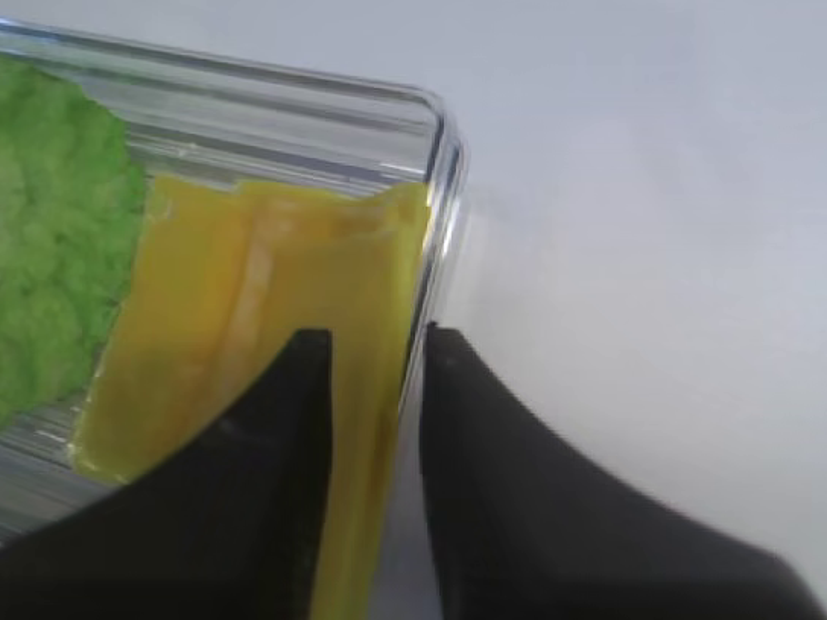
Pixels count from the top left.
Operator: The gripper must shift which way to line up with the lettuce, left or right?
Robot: left
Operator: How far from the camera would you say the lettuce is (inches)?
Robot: 9.0
